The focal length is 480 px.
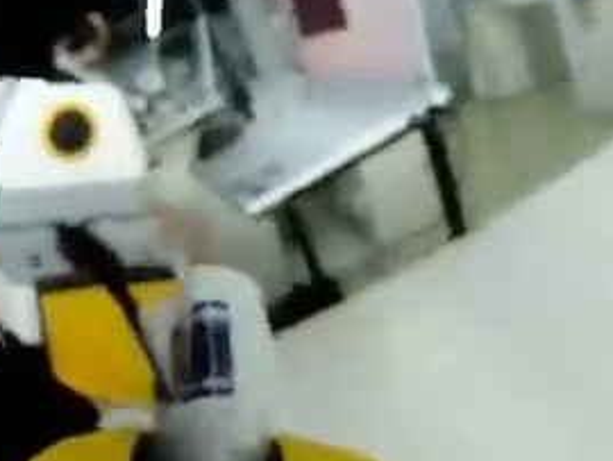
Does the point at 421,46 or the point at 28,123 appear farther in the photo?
the point at 421,46

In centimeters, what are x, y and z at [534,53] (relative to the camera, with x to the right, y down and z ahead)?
(156.3, -112.6, 279.8)

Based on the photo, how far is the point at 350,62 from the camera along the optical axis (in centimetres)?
62.1

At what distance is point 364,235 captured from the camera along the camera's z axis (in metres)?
2.106

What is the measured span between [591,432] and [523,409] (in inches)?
2.04

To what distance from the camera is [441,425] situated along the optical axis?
29.1cm

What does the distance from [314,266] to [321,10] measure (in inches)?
48.93

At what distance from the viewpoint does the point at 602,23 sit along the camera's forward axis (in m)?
1.975

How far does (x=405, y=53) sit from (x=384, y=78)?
60mm

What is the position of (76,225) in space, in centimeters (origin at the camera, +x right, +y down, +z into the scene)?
(-10.6, -0.2, 20.4)

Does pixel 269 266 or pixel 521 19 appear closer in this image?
pixel 269 266

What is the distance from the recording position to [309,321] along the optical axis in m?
0.465

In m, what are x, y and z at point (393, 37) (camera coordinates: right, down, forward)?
(0.106, -0.216, 0.513)

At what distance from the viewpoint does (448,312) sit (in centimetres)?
39.9

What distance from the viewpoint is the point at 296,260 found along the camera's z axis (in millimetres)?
1784

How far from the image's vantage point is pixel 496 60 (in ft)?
10.018

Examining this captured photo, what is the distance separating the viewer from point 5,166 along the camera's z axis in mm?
179

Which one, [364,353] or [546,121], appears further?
[546,121]

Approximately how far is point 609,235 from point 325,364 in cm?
29.1

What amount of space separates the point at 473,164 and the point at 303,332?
223.4 centimetres

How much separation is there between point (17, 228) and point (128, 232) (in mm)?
52

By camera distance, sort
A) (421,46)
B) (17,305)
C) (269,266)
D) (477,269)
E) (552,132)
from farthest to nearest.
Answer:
(552,132) > (269,266) > (421,46) > (477,269) > (17,305)

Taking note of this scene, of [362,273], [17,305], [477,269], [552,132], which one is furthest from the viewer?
[552,132]
